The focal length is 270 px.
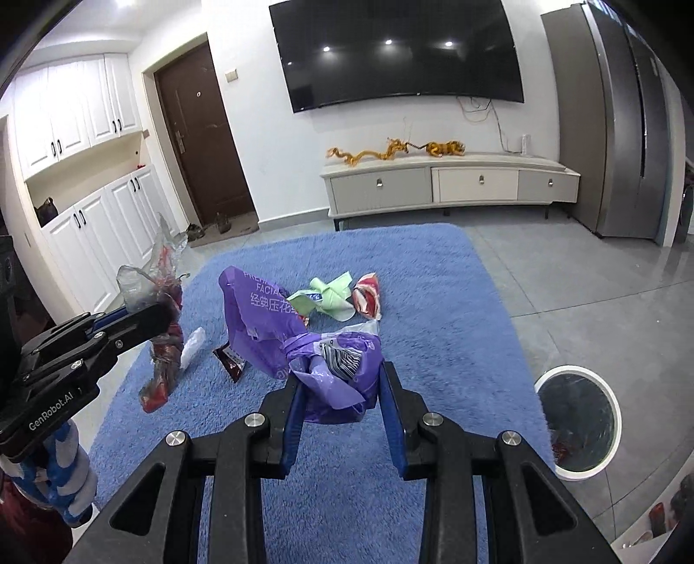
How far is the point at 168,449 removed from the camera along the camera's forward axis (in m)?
0.06

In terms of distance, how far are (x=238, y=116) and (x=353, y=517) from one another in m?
2.04

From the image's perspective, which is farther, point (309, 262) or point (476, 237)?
point (476, 237)

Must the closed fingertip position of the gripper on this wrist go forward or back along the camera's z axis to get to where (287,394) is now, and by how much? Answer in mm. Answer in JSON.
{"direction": "back", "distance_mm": 37}

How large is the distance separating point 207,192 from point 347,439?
2.82 m

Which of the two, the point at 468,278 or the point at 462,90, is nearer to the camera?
the point at 468,278

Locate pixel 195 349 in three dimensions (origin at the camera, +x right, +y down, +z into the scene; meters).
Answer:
(-0.214, 0.068, 0.343)

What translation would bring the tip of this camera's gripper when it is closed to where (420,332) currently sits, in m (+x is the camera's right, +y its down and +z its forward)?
(0.090, -0.001, 0.175)

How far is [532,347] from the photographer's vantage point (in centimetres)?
74.7

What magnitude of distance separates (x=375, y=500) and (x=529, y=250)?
1.48 meters

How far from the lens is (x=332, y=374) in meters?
0.10

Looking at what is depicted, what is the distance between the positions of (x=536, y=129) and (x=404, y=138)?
3.441ft

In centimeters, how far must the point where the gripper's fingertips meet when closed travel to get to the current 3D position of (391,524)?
14.5

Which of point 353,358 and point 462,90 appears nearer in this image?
point 353,358

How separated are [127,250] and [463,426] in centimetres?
247.7

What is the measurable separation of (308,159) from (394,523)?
1859mm

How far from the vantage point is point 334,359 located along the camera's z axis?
108mm

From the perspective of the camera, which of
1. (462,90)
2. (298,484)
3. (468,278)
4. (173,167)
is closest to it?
(298,484)

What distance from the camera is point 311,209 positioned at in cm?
183.6

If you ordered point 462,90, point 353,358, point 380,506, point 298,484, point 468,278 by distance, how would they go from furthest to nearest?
point 462,90, point 468,278, point 298,484, point 380,506, point 353,358

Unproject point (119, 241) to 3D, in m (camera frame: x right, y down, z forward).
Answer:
(-1.832, -0.498, 1.574)

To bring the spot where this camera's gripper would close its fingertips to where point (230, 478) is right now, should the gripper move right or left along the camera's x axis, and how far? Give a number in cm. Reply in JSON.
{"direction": "left", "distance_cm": 3.0}

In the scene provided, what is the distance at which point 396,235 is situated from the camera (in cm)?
49.3

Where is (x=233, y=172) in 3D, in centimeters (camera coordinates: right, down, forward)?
(-104.9, -124.6, 219.4)

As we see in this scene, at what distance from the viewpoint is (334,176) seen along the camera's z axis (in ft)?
4.60

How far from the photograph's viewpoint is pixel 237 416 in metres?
0.26

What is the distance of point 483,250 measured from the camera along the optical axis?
1.24 m
